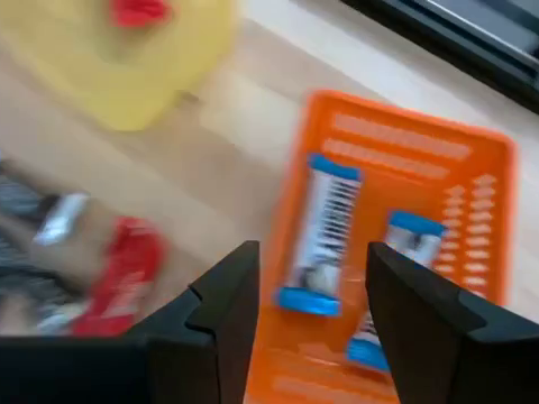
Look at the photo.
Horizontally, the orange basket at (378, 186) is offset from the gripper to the right.
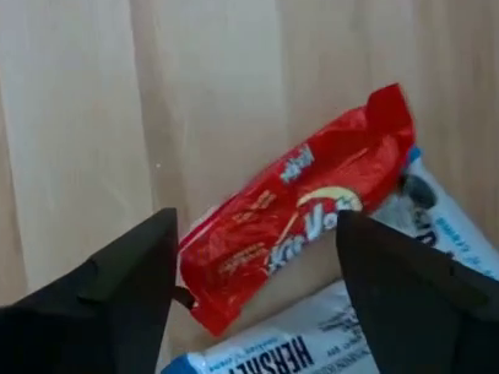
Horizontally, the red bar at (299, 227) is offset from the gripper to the right.
